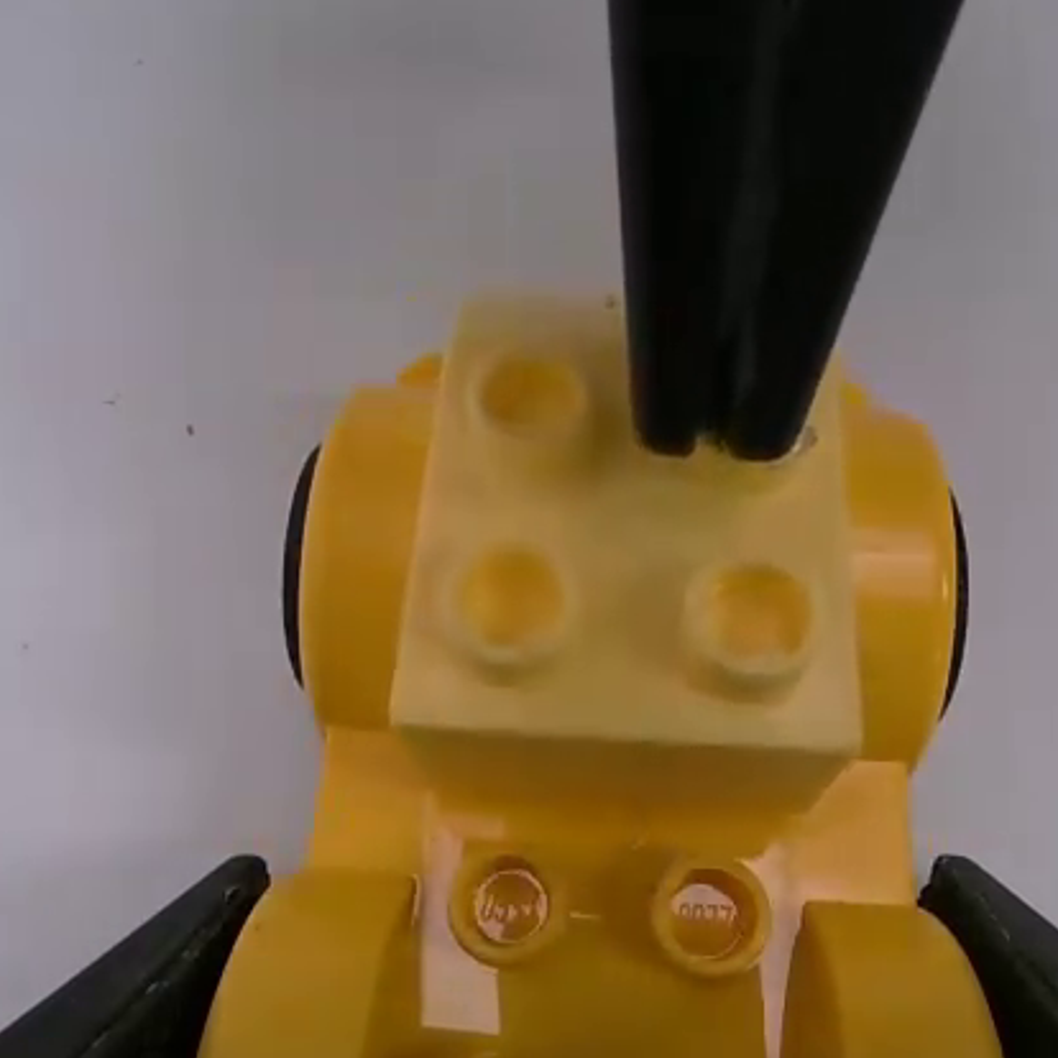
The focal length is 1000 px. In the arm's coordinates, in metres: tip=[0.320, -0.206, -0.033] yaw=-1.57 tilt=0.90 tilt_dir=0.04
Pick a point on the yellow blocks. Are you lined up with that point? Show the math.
Yellow blocks: pixel (599, 1036)
Spot straight below the gripper: (586, 918)
Error right in the image ≈ 0.002 m
Error up in the image ≈ -0.010 m
Image right, in the arm's axes = (cos(yaw), sin(yaw)) = (cos(-1.57), sin(-1.57)) = (0.001, -1.000)
Image up, in the arm's axes = (-sin(yaw), cos(yaw)) = (1.000, 0.001)
Move = error right × image right + error up × image up = 0.002 × (0.001, -1.000) + (-0.010) × (1.000, 0.001) = (-0.010, -0.002) m
Goal = tip + move = (0.320, -0.206) + (-0.010, -0.002) = (0.310, -0.208) m
Length of the move = √((-0.010)² + (-0.002)²) = 0.010 m
Lined up (within 0.02 m)? 0.010 < 0.02, so yes
